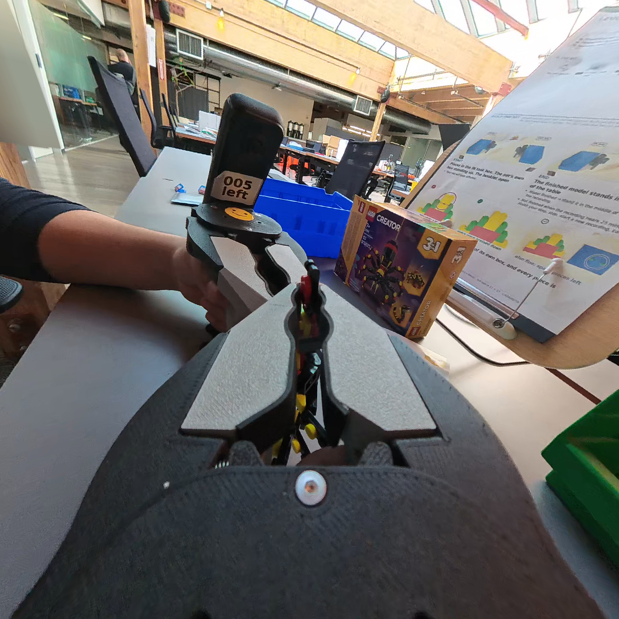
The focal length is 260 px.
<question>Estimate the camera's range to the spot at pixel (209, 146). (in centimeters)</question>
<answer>Estimated at 301 centimeters.</answer>
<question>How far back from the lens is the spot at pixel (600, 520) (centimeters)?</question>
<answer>Somewhere near 17 centimeters.</answer>
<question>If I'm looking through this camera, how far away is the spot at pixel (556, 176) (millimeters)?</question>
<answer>The spot at pixel (556, 176) sits about 313 millimeters away.</answer>
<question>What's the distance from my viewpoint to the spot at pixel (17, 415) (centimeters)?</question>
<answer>17 centimeters from the camera.</answer>
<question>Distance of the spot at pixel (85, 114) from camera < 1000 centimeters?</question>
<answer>Yep.</answer>
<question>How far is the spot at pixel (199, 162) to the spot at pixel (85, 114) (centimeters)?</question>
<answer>The distance is about 578 centimeters.</answer>
